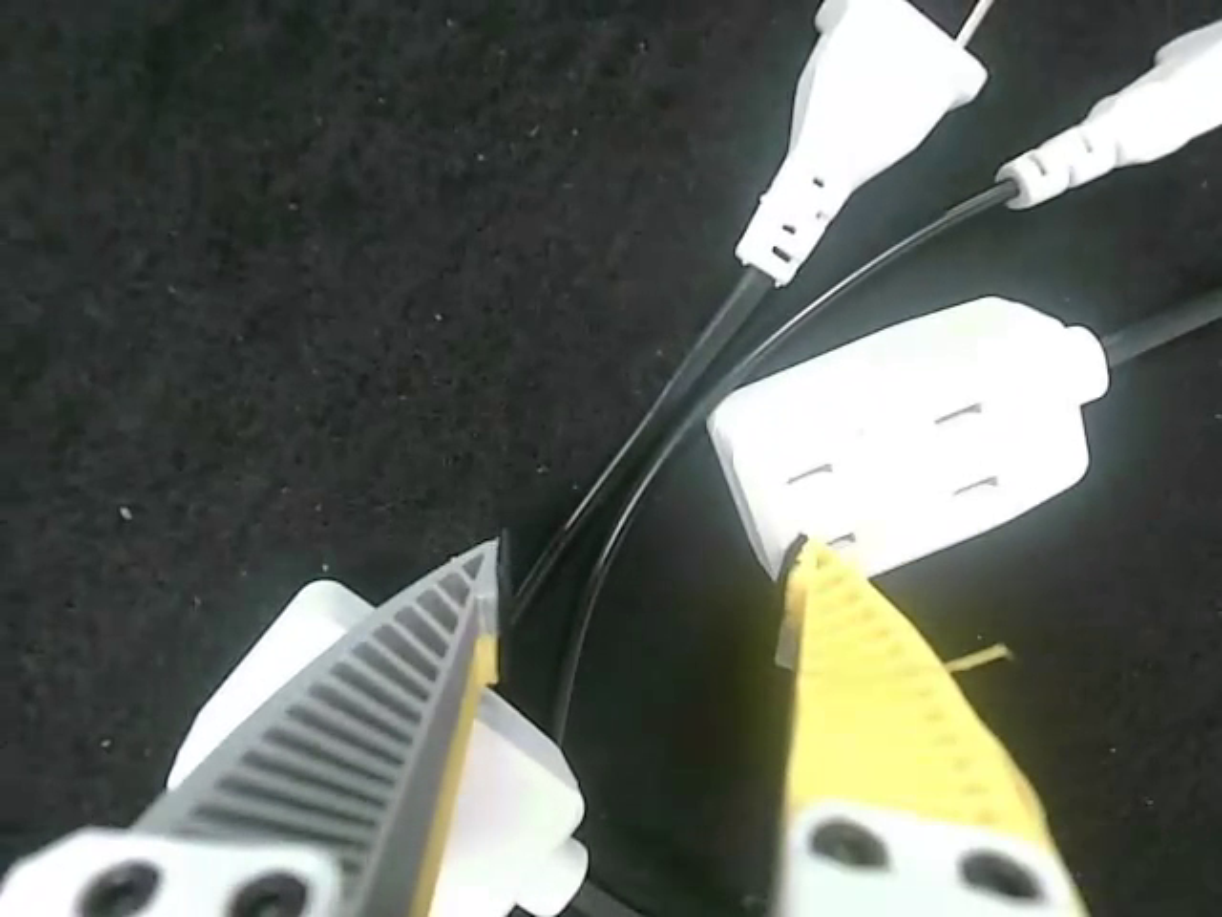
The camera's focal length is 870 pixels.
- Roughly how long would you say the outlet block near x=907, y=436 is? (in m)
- 0.059 m.
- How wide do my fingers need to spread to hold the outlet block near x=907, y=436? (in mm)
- 32 mm.
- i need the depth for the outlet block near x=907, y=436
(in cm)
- 11.9 cm.
